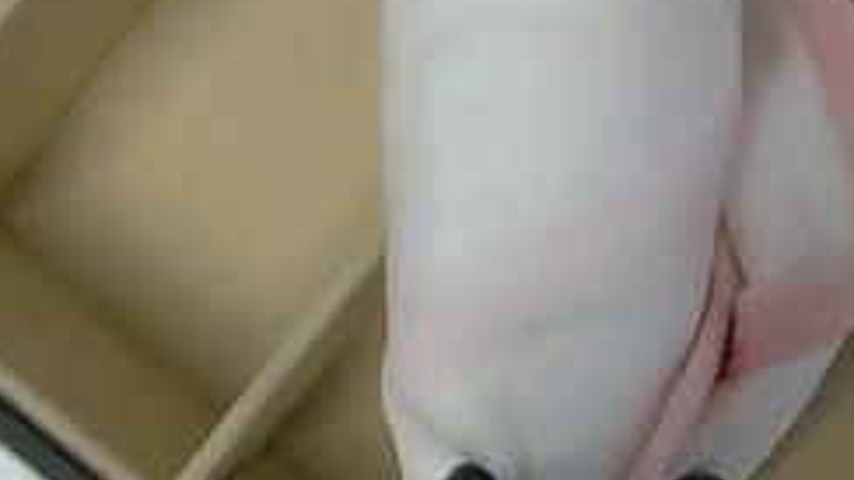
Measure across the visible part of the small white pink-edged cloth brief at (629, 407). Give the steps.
Real span ~ 4.4 cm
Edge pixels: (386, 410), (803, 405)
Span in pixels = sqrt((803 - 386)**2 + (410 - 405)**2) = 417 px
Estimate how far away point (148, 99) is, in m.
0.218
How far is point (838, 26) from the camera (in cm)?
14.6
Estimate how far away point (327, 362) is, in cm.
21.4
